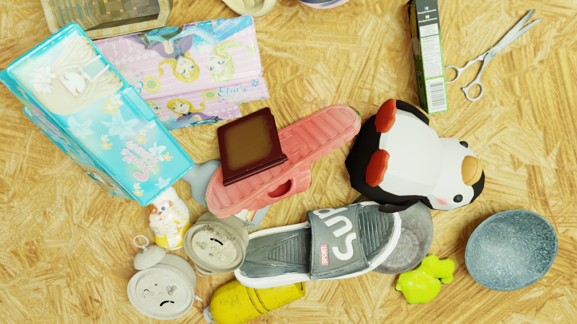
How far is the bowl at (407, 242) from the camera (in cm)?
63.7
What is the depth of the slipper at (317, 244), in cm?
60.1
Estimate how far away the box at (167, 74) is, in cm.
55.6
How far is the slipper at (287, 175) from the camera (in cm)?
58.4
